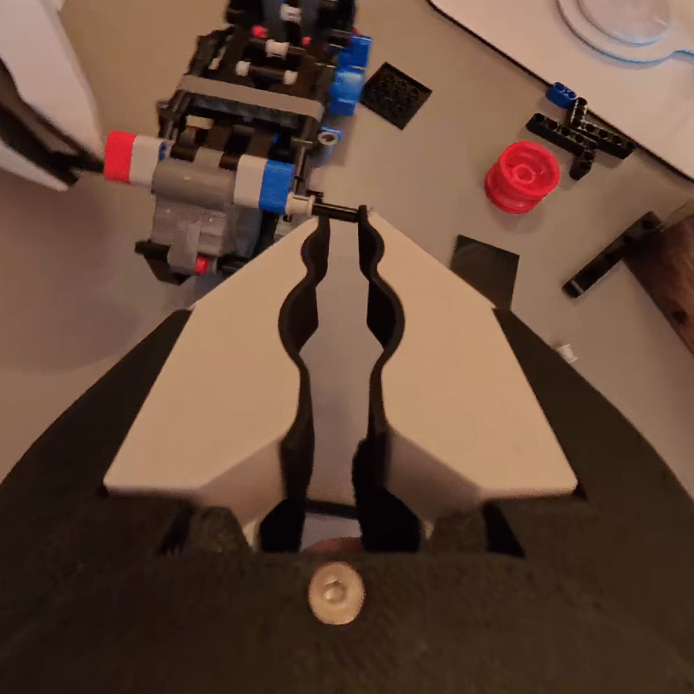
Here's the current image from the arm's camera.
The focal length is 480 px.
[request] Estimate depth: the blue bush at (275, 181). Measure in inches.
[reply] 5.2 inches.
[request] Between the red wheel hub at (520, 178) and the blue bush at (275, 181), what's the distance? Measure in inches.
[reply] 5.9 inches.
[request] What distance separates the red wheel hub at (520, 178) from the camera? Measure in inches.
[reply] 9.0 inches.
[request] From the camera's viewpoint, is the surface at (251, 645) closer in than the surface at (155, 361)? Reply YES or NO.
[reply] YES.
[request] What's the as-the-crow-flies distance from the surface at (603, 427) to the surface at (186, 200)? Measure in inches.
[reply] 4.7 inches.
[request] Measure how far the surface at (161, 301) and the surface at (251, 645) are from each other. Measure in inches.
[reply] 6.9 inches.
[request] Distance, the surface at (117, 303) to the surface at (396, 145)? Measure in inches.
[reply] 6.1 inches.
